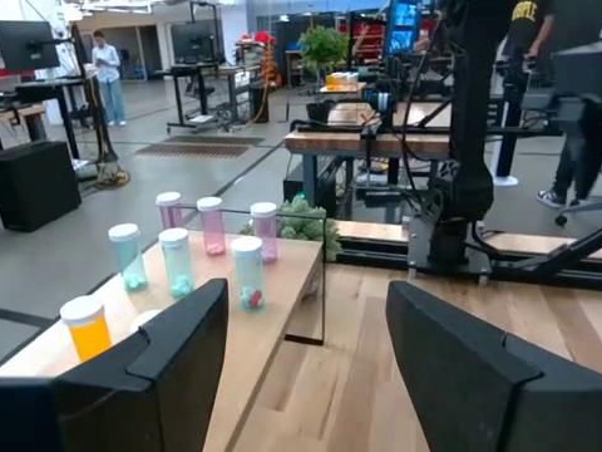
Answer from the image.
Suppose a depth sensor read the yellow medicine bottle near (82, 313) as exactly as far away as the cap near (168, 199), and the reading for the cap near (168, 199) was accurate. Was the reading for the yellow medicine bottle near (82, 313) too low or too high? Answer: too high
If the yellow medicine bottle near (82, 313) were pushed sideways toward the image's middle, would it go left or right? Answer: right
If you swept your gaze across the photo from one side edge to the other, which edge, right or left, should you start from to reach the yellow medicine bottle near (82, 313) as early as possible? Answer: left
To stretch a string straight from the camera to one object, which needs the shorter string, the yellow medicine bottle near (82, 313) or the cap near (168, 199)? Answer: the yellow medicine bottle
